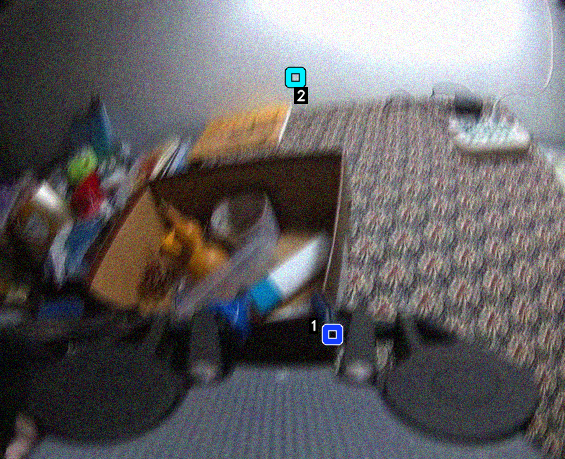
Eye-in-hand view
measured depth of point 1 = 9 centimetres.
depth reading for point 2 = 57 centimetres.
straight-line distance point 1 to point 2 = 64 centimetres.
